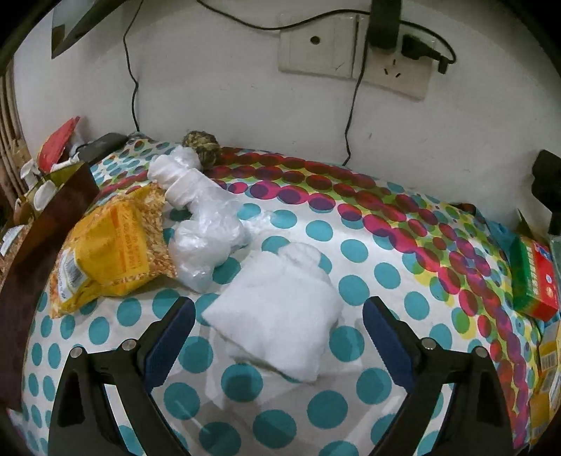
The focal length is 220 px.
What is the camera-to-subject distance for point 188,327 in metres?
0.095

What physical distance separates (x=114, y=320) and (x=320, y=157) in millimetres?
291

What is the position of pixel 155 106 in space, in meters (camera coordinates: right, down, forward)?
(-0.222, -0.235, 0.285)

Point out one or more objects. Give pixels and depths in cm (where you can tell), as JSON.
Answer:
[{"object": "yellow snack bag", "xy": [109, 249], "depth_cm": 12.0}, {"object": "red-green box", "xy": [533, 277]}, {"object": "white soft pouch", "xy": [277, 312], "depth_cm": 9.4}, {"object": "twine ball", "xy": [202, 146], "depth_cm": 21.7}, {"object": "wall socket", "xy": [383, 71], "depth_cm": 15.8}]

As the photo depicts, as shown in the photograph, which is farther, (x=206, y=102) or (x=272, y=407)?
(x=206, y=102)

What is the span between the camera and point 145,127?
0.325 meters

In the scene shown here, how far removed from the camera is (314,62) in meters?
0.179

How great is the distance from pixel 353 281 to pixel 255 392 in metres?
0.103

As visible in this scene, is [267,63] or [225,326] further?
[267,63]

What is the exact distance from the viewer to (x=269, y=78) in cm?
21.2

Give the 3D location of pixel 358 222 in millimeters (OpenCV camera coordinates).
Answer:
(74, -15, 194)

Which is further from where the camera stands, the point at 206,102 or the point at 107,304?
the point at 206,102

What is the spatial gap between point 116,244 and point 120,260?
0.039 ft

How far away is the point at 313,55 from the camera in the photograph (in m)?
0.173

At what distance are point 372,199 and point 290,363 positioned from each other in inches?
7.62

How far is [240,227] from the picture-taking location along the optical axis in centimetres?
15.4

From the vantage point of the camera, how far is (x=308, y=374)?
0.289ft

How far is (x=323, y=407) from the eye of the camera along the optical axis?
94 millimetres
